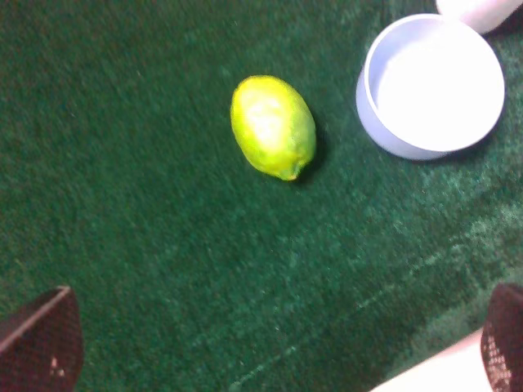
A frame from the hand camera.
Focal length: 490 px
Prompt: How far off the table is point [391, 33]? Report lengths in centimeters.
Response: 3.6

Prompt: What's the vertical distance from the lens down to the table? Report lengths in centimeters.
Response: 40.9

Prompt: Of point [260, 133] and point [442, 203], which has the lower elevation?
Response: point [442, 203]

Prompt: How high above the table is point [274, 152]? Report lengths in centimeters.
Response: 5.1

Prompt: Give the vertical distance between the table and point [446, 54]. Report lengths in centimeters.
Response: 1.5

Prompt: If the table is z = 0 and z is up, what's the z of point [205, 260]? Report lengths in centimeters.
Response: 0.0

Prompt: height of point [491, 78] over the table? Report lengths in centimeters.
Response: 3.7

